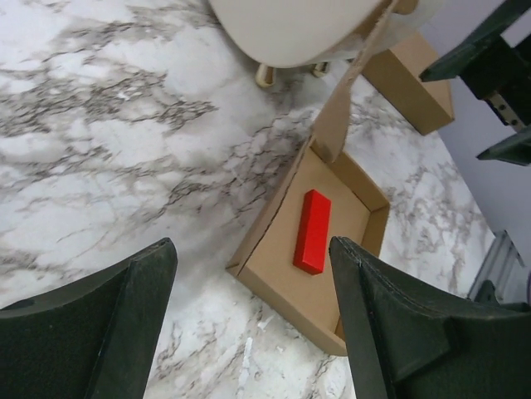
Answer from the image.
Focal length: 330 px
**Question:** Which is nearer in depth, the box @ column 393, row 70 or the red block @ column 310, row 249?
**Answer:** The red block

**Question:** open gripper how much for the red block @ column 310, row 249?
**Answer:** 3.0 centimetres

